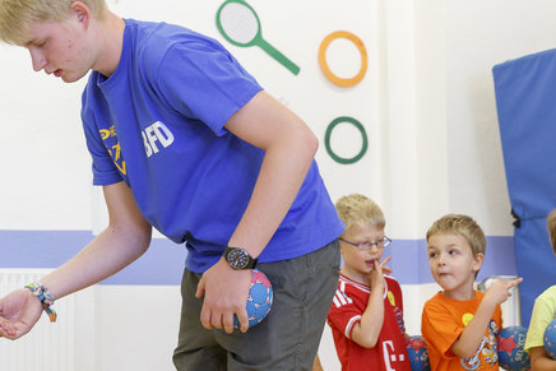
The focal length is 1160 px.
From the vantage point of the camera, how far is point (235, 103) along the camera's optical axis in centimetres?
213

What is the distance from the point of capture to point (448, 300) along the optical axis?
3516mm

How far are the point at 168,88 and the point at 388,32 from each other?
3.77 m

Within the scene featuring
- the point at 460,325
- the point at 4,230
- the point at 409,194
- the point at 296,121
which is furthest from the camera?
the point at 409,194

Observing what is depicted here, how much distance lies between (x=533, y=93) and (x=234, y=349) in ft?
11.5

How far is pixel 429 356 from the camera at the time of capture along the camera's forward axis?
3577 mm

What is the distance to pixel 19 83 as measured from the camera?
4.89 metres

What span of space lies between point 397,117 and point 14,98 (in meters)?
1.93

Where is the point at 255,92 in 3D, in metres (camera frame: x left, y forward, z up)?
(0.04, 2.16, 0.17)

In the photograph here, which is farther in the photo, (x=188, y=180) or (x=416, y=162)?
(x=416, y=162)

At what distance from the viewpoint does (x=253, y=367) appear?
219 centimetres

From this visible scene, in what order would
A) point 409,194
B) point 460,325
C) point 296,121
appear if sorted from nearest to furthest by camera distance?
point 296,121, point 460,325, point 409,194

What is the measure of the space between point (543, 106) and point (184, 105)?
3496 millimetres

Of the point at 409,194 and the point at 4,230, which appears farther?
the point at 409,194

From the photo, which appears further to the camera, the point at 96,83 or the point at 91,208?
the point at 91,208

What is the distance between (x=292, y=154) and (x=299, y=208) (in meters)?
0.21

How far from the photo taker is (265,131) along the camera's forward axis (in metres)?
2.12

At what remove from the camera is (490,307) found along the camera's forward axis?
10.9 ft

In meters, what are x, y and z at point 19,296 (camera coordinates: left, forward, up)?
(0.55, 2.41, -0.23)

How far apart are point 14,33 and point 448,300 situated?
178 centimetres

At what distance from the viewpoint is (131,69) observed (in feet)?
7.41

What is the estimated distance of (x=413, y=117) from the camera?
5.81m

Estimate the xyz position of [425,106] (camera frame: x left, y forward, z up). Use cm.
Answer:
(-70, 573, 37)
